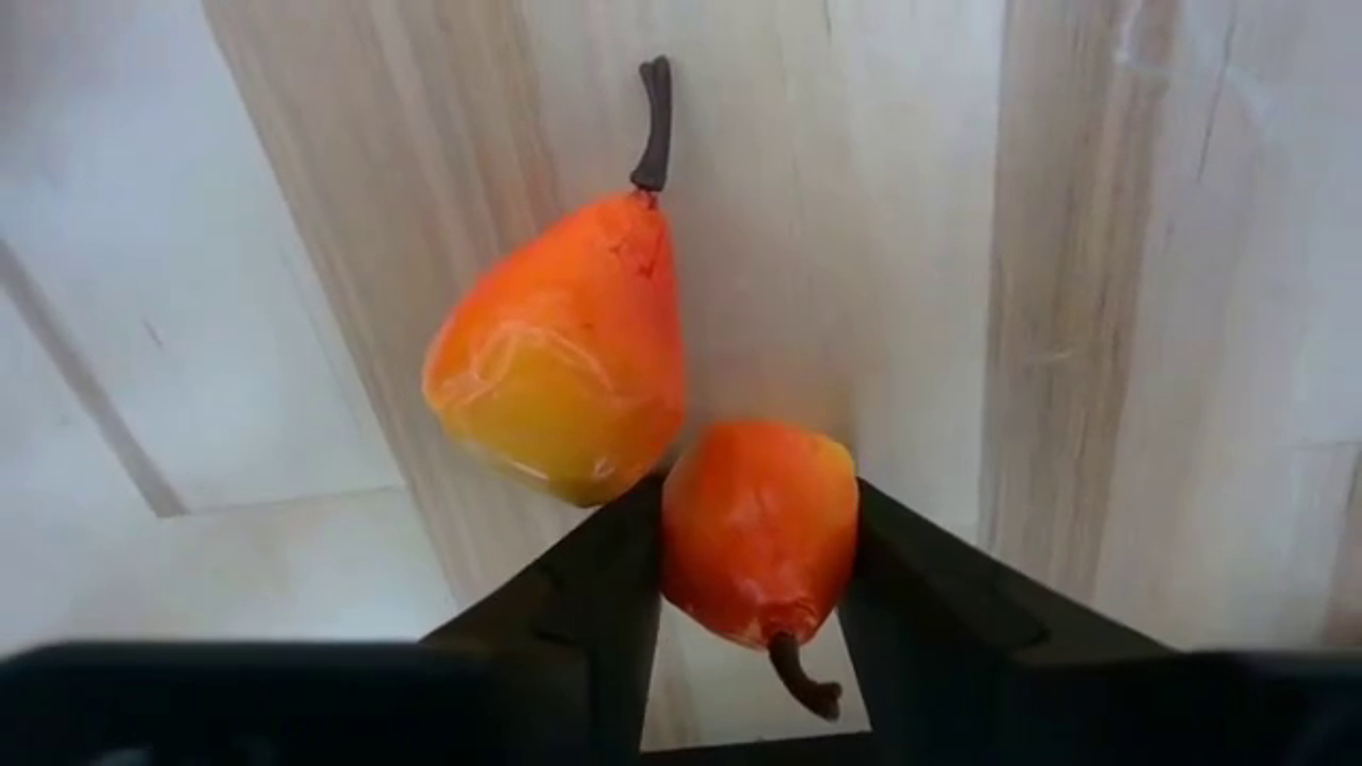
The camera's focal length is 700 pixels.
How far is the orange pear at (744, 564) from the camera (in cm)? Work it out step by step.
Actual span ≈ 2.3 cm
Opposite edges: (662, 556), (851, 576)
Apparent span = sqrt((851 - 662)^2 + (576 - 556)^2) = 190 px
Depth = focal length * actual span / apparent span = 700 * 2.3 / 190 = 8.5 cm
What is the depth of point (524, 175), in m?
0.086
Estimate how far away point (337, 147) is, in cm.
8.5
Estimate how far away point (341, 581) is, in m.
0.119
